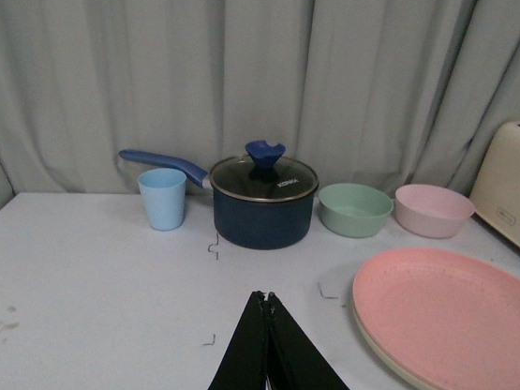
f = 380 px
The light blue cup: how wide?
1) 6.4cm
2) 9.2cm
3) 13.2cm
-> 1) 6.4cm
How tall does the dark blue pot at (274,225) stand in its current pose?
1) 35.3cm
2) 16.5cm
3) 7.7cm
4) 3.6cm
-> 3) 7.7cm
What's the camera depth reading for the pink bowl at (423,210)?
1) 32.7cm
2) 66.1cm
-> 2) 66.1cm
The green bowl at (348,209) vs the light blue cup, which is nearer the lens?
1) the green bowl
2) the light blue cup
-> 2) the light blue cup
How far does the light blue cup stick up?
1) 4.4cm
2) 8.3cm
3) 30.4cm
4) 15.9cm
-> 2) 8.3cm
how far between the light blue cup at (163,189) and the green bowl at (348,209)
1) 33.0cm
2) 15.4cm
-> 1) 33.0cm
